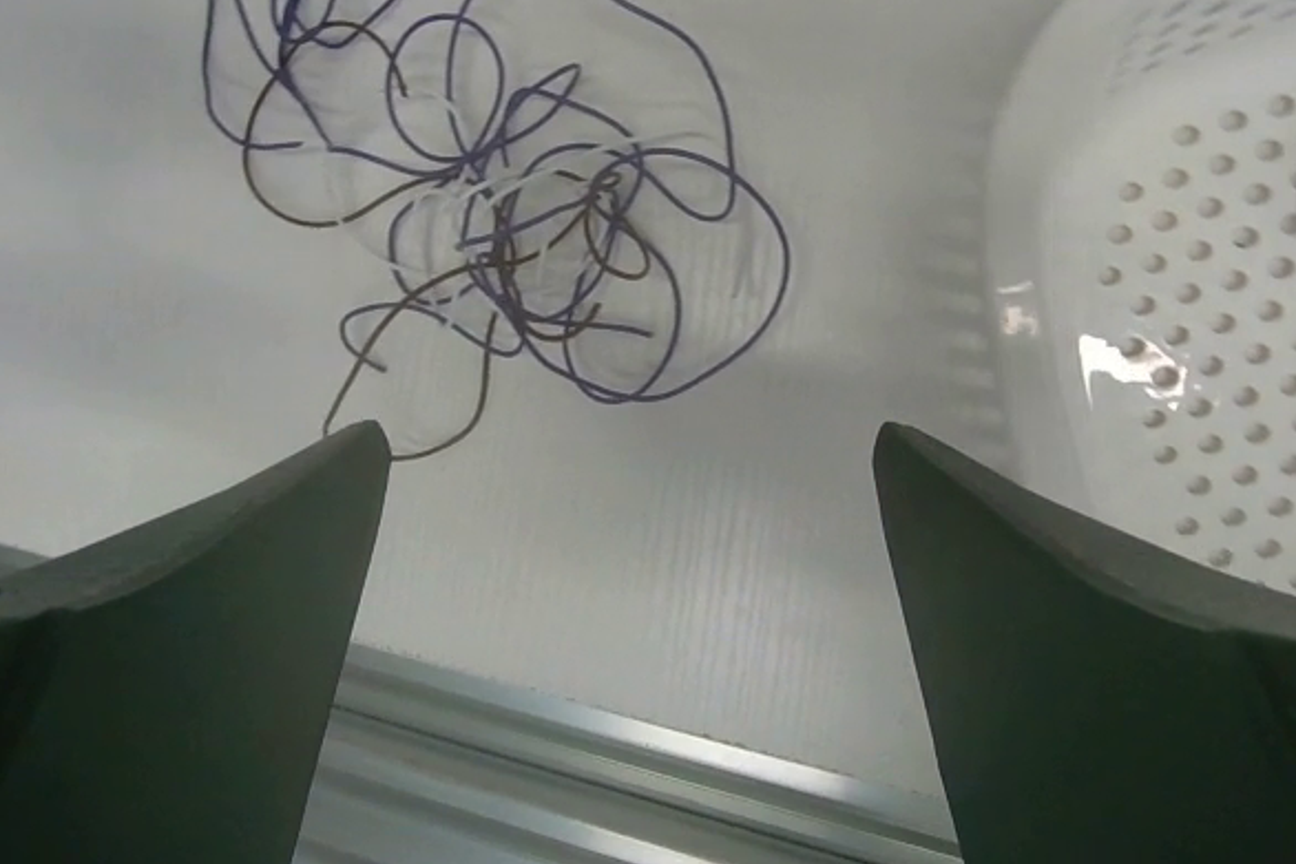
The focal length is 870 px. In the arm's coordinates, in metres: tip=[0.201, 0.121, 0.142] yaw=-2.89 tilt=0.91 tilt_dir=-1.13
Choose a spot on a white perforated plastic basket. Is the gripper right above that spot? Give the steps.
White perforated plastic basket: at (1166, 301)
Spot straight below the gripper: (725, 407)
Offset right in the picture ≈ 0.127 m
Offset up in the picture ≈ 0.031 m
Picture right, in the arm's axes = (cos(yaw), sin(yaw)) = (cos(-2.89), sin(-2.89)) = (-0.969, -0.249)
Picture up, in the arm's axes = (-sin(yaw), cos(yaw)) = (0.249, -0.969)
Move = offset right × picture right + offset up × picture up = 0.127 × (-0.969, -0.249) + 0.031 × (0.249, -0.969) = (-0.115, -0.062) m
New position = tip + move = (0.201, 0.121) + (-0.115, -0.062) = (0.086, 0.059) m
Distance to move = √((-0.115)² + (-0.062)²) = 0.131 m
Lined up (within 0.02 m)? 0.131 ≥ 0.02, so no
